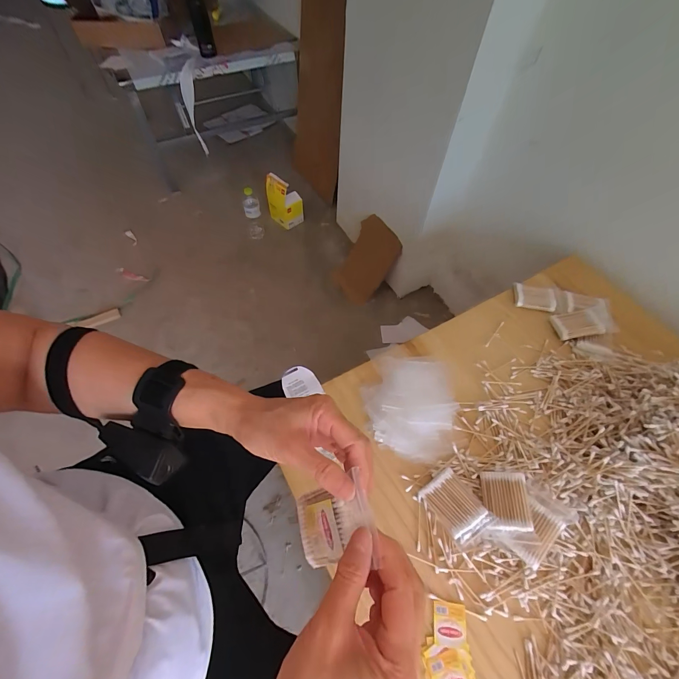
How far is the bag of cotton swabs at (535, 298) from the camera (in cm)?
65.7
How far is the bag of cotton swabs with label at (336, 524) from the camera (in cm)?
26.7
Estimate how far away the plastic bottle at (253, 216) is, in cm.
133.2
